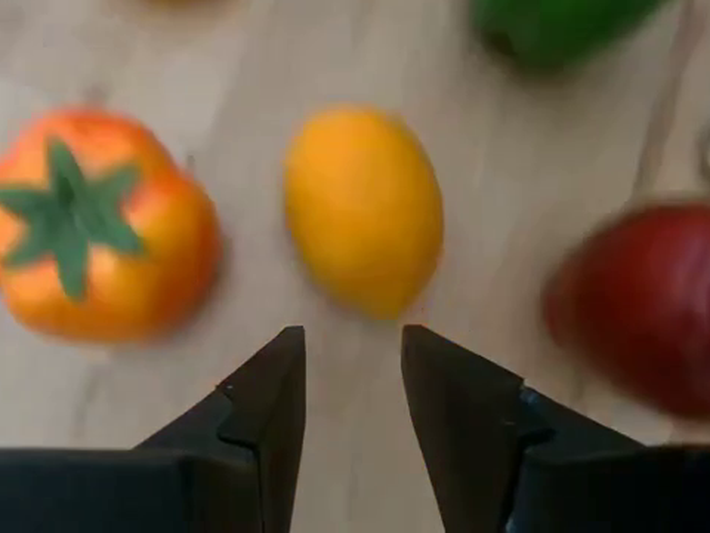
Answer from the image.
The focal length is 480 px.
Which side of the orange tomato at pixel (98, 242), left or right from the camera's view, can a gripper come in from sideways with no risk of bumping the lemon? Left
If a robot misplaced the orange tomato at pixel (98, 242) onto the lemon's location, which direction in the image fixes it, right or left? Left
